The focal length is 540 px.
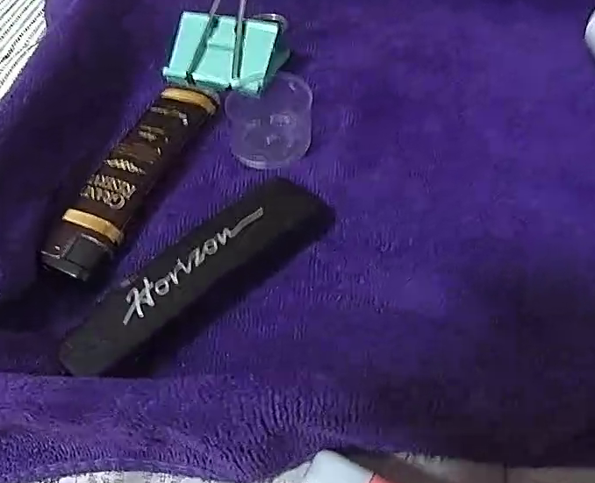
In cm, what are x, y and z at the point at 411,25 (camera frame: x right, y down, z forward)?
(4.3, -9.5, 21.7)

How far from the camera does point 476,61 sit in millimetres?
203

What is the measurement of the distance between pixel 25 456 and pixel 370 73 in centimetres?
16.9

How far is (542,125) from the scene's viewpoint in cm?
18.1

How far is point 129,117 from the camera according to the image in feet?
0.63

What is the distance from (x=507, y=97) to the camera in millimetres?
190

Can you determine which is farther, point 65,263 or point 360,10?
point 360,10

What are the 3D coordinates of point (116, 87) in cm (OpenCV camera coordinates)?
(-7.2, -6.2, 19.7)

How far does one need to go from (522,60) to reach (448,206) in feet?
0.30

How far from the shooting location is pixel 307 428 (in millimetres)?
99

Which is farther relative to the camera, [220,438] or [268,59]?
[268,59]

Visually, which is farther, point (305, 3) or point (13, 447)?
point (305, 3)

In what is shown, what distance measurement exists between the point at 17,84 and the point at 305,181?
0.361 ft

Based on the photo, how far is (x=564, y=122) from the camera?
7.19 inches

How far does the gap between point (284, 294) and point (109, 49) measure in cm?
13.0

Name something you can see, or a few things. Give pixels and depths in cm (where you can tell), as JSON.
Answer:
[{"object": "clear cup", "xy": [270, 118]}, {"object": "black case", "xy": [195, 277], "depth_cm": 13.6}, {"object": "brown tube", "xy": [130, 181], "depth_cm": 16.1}, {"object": "purple towel", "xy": [489, 280], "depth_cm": 14.4}, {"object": "teal binder clip", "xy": [224, 49], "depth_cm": 19.2}]

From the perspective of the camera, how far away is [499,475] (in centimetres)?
11.7

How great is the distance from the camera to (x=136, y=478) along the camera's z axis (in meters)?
0.12
